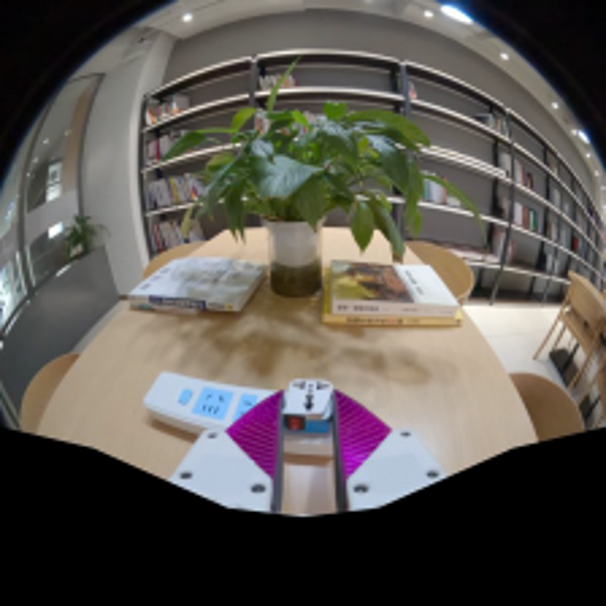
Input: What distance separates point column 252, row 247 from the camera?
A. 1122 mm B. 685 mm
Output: B.
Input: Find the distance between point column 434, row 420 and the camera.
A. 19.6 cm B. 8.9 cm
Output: A.
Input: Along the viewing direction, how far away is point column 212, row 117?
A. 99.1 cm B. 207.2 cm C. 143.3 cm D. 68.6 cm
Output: C.
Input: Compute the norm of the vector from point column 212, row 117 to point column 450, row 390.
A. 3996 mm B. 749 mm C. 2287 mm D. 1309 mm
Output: C.
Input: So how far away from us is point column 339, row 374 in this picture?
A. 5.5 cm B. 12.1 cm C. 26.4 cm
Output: C.
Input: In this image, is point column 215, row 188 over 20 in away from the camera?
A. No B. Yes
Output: A.
